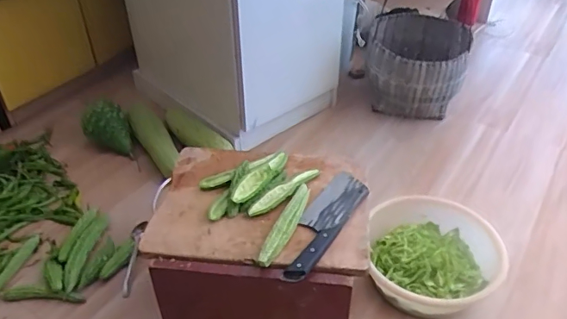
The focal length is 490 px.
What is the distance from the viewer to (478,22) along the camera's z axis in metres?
2.00

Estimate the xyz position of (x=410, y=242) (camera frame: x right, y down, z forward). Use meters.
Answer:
(0.270, 0.176, 1.040)

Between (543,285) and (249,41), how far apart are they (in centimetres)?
88.5

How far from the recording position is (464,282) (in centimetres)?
99.1

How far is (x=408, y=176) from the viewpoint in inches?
50.86

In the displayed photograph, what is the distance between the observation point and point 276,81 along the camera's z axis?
1.34m

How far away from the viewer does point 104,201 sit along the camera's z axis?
51.55 inches

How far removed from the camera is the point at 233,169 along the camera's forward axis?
944 mm

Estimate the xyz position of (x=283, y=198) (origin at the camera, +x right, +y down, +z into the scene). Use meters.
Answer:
(0.001, 0.073, 0.909)

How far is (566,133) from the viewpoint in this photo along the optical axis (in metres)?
1.44

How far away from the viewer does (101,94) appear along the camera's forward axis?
1547 mm

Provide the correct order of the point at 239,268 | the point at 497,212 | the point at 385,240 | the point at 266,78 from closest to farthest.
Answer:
the point at 239,268, the point at 385,240, the point at 497,212, the point at 266,78

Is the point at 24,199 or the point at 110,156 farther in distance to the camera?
the point at 110,156

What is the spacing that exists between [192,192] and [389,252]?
432 millimetres

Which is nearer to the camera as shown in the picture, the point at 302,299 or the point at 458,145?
the point at 302,299

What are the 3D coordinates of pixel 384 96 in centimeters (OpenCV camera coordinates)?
(29.9, -18.7, 144.7)

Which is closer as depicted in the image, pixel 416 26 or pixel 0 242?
pixel 0 242

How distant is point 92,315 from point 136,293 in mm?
94

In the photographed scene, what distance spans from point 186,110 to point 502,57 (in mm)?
1157

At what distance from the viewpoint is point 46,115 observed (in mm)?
1431

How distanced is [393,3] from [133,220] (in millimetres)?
1054

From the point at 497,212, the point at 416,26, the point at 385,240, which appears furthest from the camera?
the point at 416,26

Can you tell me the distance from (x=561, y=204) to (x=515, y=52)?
2.630 ft
